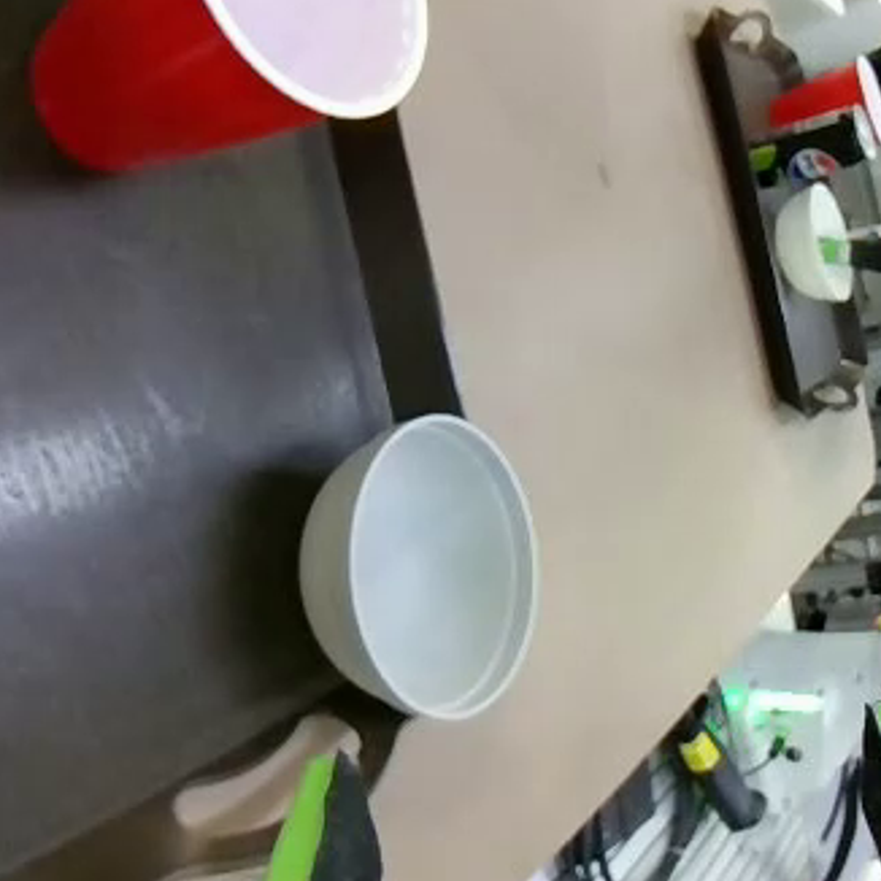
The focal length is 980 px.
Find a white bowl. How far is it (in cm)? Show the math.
Position in the image: (417, 547)
Edges: (418, 420), (418, 714)
Size in pixels = 714 − 420 = 294 px
Real size ≈ 11.4 cm
Distance = focal length × real size ÷ size in pixels = 980 × 11.4 ÷ 294 = 38.0 cm
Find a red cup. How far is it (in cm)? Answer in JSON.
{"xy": [212, 66], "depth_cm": 23.5}
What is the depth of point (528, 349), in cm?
54.4
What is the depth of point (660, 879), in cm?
85.4
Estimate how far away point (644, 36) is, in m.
0.777
